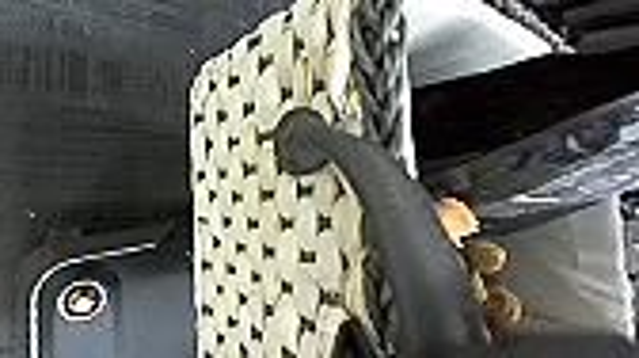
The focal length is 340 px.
Work out how far point column 81, row 306 is from the camera's viewpoint.
Answer:
About 45.1 centimetres.
If I'm looking through this camera, how far away is point column 70, row 314?
Answer:
About 44.4 centimetres.
Distance from point column 70, row 314 to point column 81, row 306?
Answer:
About 1.4 centimetres.
